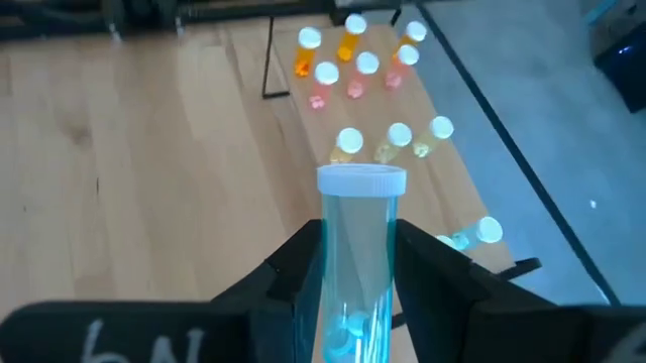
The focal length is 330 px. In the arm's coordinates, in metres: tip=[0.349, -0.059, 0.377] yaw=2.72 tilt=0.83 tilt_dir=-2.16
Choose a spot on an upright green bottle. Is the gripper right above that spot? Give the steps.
Upright green bottle: at (362, 237)
Going straight down, the gripper lands at: (352, 234)
Error right in the image ≈ 0.000 m
Error up in the image ≈ -0.004 m
Image right, in the arm's axes = (cos(yaw), sin(yaw)) = (cos(2.72), sin(2.72)) = (-0.912, 0.409)
Image up, in the arm's axes = (-sin(yaw), cos(yaw)) = (-0.409, -0.912)
Move = error right × image right + error up × image up = 0.000 × (-0.912, 0.409) + (-0.004) × (-0.409, -0.912) = (0.002, 0.004) m
Target = tip + move = (0.349, -0.059) + (0.002, 0.004) = (0.351, -0.055) m
Length of the move = √(0.002² + 0.004²) = 0.004 m
Lined up (within 0.02 m)? 0.004 < 0.02, so yes
